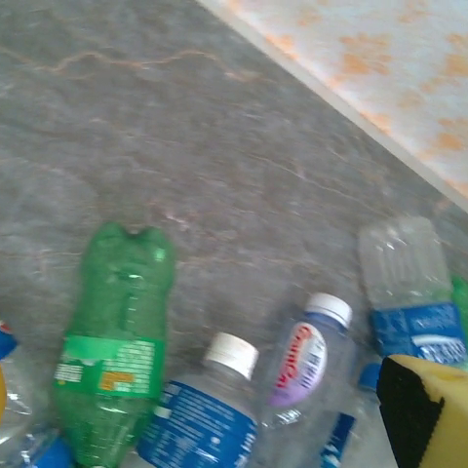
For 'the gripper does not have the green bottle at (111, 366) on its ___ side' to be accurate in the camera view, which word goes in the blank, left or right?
right
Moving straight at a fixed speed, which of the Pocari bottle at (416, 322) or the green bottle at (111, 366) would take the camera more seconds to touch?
the Pocari bottle
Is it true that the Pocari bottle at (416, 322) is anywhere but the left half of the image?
yes
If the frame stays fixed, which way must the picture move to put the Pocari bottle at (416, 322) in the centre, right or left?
left
